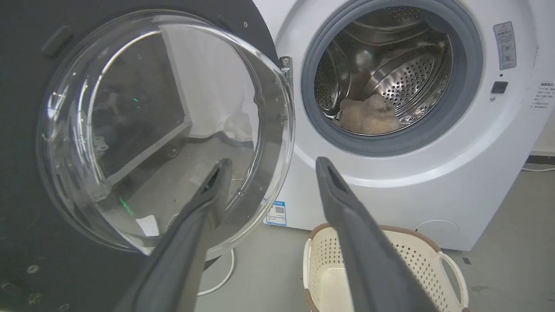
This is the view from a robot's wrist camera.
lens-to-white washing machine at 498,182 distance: 0.45 m
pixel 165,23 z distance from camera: 0.21 m
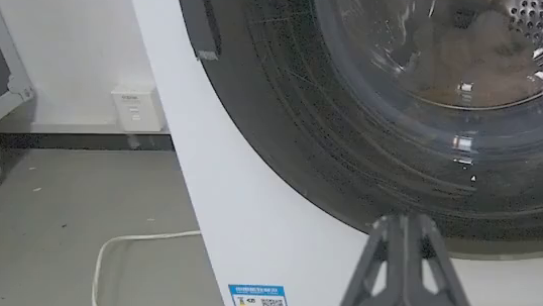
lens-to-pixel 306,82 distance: 0.44 m
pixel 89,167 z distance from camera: 1.26 m
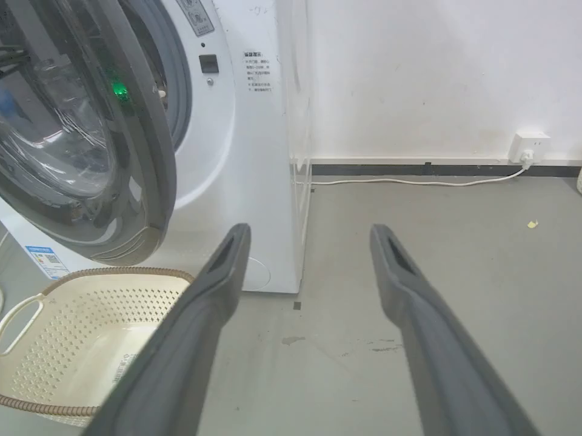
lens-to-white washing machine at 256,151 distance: 0.43 m
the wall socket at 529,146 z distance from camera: 0.89 m
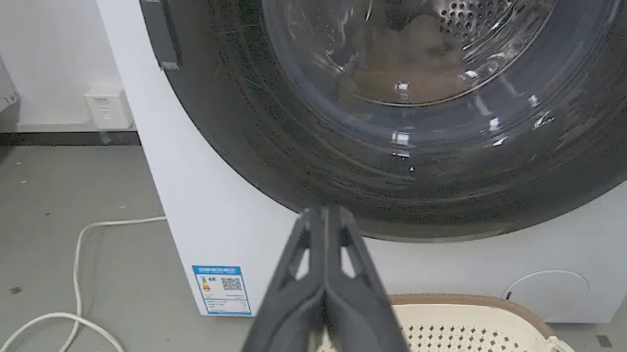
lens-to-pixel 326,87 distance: 0.47 m
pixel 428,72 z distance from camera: 0.46 m
